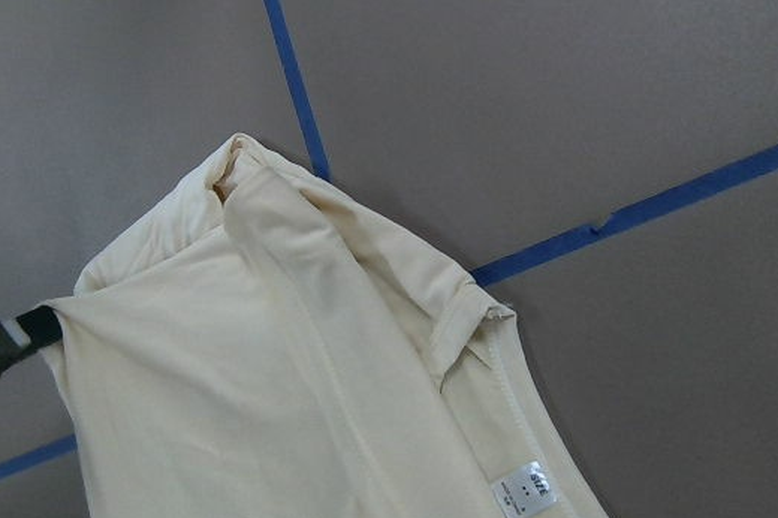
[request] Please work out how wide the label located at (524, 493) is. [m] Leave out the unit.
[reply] 0.026
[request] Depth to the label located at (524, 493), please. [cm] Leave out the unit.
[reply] 31.4
